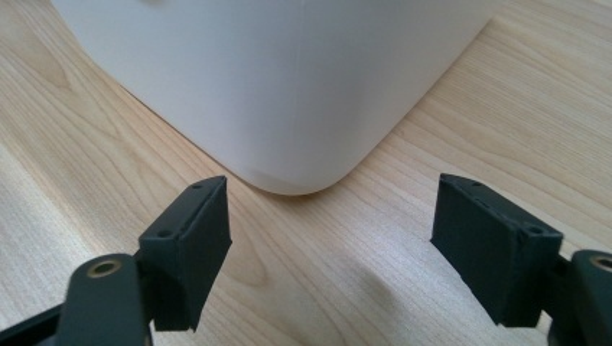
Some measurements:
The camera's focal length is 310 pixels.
* **line length point (x=510, y=212) to point (x=393, y=126) (meters):** 0.088
* **point (x=585, y=208) z-depth (meters):** 0.151
* **point (x=510, y=212) compared to point (x=91, y=39), nearer:** point (x=510, y=212)
* **point (x=393, y=126) distance to camera (meters):** 0.154
* **point (x=91, y=39) / point (x=163, y=316) distance (meters):** 0.142
* **3D dist point (x=220, y=84) to point (x=585, y=208) (meters):** 0.177
